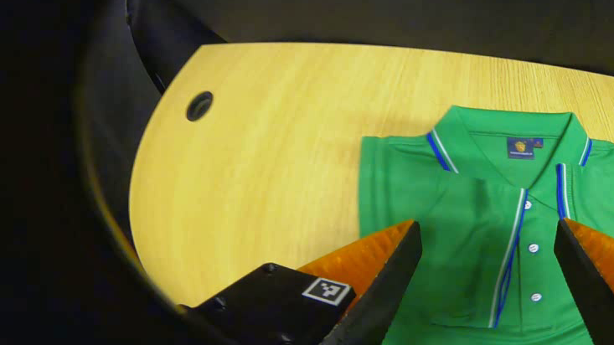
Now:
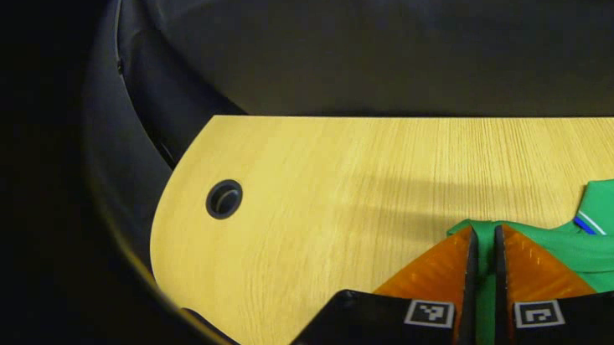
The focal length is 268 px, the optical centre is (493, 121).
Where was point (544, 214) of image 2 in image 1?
[404, 125]
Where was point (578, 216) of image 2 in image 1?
[431, 133]
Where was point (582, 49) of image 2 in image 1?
out of view
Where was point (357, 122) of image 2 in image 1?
[303, 50]
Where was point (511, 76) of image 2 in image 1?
[414, 17]
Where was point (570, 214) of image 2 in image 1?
[426, 130]
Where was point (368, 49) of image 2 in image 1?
out of view
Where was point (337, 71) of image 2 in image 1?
[291, 12]
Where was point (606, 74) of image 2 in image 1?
[501, 22]
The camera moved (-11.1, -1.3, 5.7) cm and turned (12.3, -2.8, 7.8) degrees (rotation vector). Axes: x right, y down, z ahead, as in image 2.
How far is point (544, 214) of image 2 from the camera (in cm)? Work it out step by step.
In image 1: (404, 125)
Lens distortion: too large to triangulate
Depth by eye ≈ 19.6 cm
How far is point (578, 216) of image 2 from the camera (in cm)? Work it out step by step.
In image 1: (431, 133)
Lens distortion: too large to triangulate
Depth by eye ≈ 19.3 cm
